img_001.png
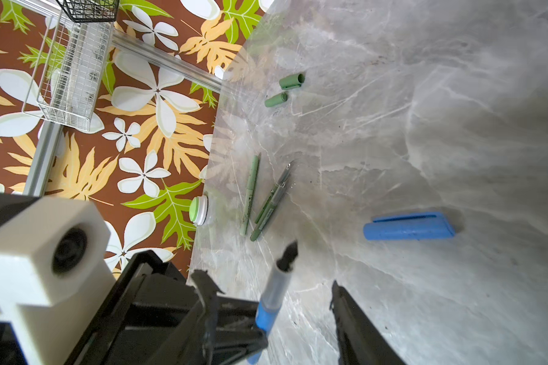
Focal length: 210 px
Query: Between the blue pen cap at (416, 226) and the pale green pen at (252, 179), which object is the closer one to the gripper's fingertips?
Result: blue pen cap
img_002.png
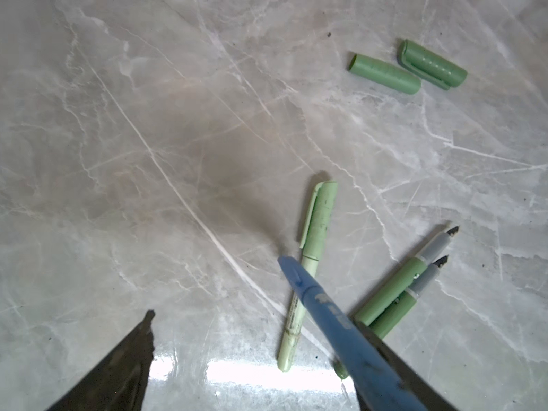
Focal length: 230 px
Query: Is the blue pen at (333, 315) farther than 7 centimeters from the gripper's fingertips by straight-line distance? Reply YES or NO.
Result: NO
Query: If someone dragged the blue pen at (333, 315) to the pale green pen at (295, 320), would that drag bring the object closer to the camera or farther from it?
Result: farther
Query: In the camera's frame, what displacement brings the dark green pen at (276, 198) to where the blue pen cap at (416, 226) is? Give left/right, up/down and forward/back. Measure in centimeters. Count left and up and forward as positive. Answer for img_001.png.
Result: [-9.3, -0.5, -15.8]
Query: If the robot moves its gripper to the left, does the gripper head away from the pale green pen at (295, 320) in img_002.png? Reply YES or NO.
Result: YES
